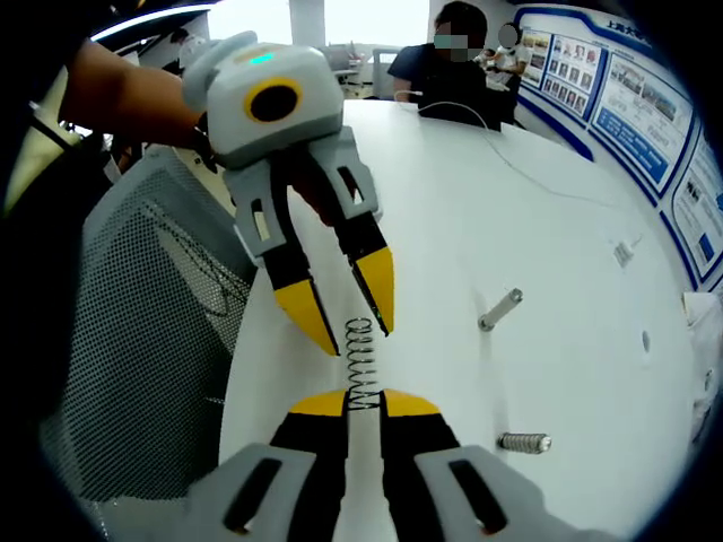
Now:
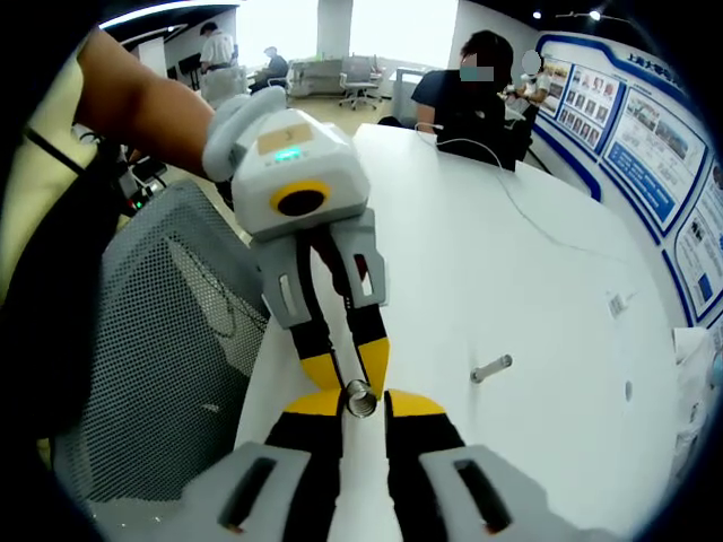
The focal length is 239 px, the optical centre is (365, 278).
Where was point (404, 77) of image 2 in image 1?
[382, 57]
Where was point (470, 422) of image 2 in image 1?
[485, 377]
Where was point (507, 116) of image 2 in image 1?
[490, 86]
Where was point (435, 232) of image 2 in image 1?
[424, 186]
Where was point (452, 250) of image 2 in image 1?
[443, 202]
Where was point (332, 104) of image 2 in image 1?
hidden
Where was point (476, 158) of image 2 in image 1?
[460, 121]
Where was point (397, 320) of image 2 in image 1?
hidden
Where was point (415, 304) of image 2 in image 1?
[409, 255]
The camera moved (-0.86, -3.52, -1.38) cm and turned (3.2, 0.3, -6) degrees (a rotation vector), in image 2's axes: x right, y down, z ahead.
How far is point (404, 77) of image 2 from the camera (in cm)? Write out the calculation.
Same point in image 1: (382, 57)
Lens distortion: too large to triangulate
Estimated depth ~ 93.9 cm
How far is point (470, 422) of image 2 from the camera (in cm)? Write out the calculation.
Same point in image 1: (485, 377)
Lens distortion: too large to triangulate
Estimated depth ~ 19.0 cm
